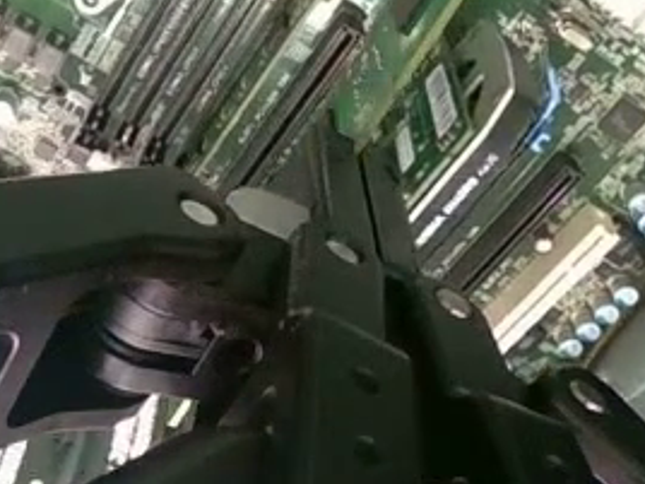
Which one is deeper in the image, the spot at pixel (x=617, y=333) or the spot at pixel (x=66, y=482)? spot at pixel (x=617, y=333)
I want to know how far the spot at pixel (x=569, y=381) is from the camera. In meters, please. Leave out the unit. 0.130
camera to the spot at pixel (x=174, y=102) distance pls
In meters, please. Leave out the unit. 0.290
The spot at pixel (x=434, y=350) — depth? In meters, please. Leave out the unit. 0.123
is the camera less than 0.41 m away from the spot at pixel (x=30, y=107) yes
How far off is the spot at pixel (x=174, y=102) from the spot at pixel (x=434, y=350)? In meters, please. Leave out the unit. 0.186
